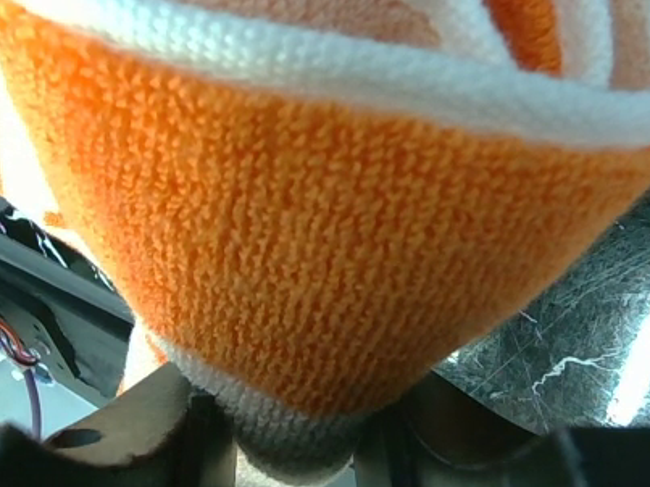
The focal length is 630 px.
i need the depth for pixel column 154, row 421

8.0 cm

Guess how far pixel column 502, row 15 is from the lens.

8.0 cm

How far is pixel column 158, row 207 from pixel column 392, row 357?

3.5 cm

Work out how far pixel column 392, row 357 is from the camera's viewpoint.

8.1 cm

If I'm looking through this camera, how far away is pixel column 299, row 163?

6.0 cm

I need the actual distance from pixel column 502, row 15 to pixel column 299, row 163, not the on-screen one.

3.8 cm

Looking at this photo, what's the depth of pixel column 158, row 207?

6.6 cm

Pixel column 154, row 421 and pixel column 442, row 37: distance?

5.9 cm

